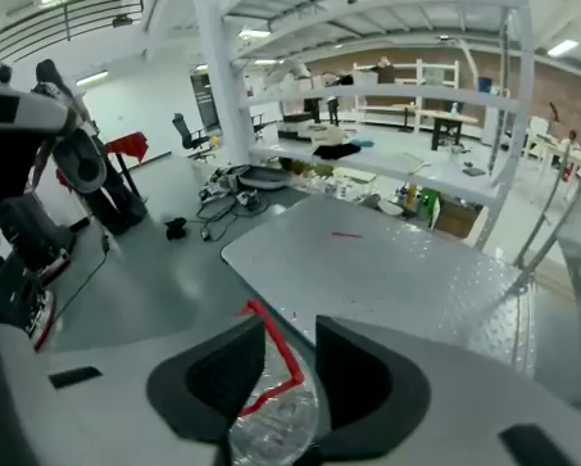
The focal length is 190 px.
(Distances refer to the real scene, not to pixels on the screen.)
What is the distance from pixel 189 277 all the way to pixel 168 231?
0.471 meters

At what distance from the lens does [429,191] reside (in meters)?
1.163

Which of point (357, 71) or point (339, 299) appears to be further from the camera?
point (357, 71)

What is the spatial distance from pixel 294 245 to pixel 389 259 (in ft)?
1.142

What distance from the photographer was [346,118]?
5.801 m

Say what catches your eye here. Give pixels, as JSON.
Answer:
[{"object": "thin red handle", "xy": [286, 353]}]

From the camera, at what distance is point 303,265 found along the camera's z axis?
65.9 centimetres

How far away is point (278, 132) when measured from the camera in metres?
1.843

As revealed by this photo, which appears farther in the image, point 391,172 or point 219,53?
point 219,53

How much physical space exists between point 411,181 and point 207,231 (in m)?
1.231

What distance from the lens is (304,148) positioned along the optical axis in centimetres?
141.8

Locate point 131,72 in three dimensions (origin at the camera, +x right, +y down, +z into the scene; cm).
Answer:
(-366.9, -366.7, 280.9)

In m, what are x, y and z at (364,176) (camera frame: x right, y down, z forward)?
(0.730, -0.547, 1.778)

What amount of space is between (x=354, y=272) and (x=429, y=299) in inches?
9.41

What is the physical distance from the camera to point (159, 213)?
158.3 centimetres

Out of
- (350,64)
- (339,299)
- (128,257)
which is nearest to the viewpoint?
(339,299)

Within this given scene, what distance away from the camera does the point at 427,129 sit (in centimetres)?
413.6

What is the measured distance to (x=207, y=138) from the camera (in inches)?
153.47
